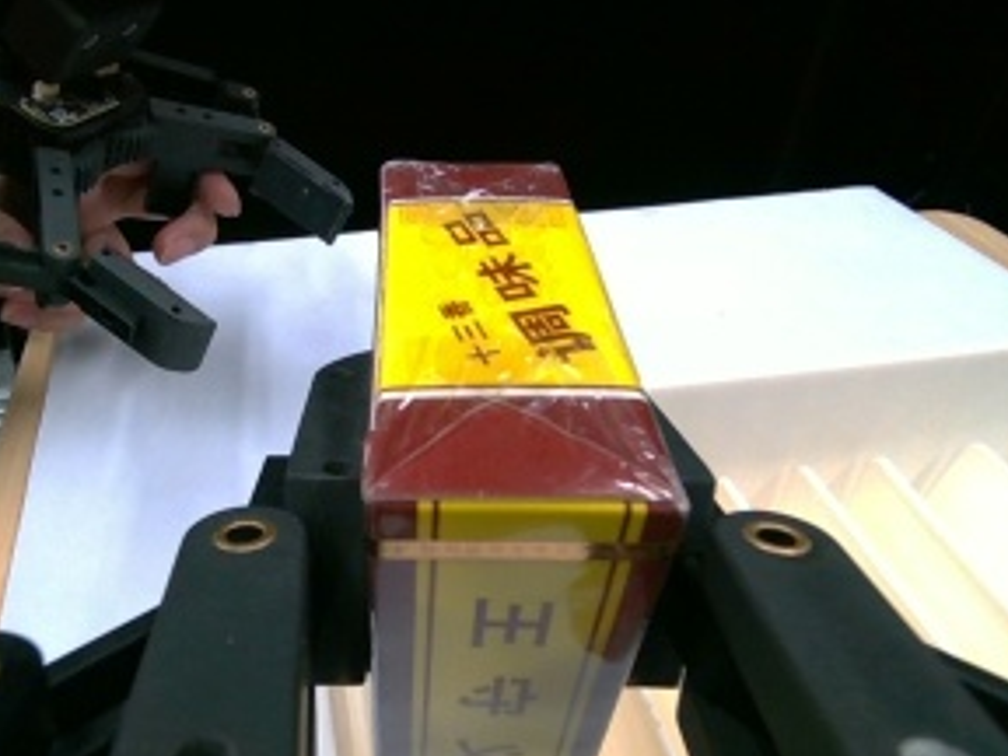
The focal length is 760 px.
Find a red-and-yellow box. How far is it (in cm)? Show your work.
Location: (523, 495)
Edge pixels: (365, 486), (680, 486)
Span in pixels = 680 − 365 = 315 px
Real span ≈ 2.9 cm
Depth = focal length × real span / span in pixels = 760 × 2.9 / 315 = 7.0 cm
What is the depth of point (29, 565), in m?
0.267
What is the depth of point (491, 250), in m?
0.098
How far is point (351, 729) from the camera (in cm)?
21.4
